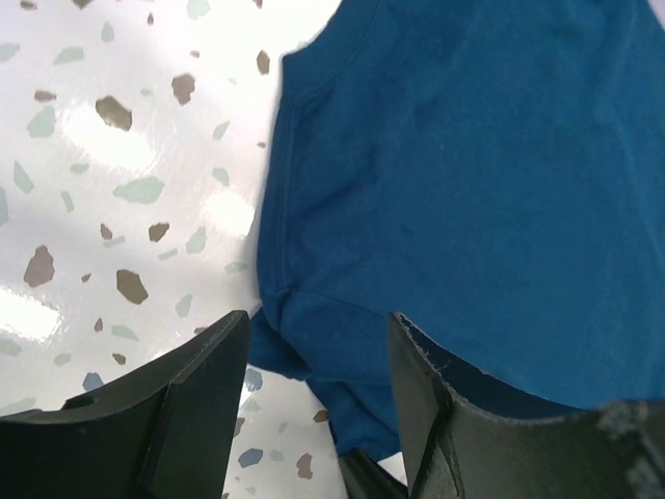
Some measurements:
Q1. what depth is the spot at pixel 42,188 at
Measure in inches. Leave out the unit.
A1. 7.8

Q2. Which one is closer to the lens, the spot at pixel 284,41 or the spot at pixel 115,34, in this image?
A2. spot at pixel 115,34

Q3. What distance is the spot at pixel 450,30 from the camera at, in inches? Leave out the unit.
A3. 11.6

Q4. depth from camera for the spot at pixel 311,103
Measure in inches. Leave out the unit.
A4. 10.1

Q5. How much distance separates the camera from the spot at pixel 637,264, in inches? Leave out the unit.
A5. 16.9

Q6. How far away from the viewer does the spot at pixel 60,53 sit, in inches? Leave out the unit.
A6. 7.8

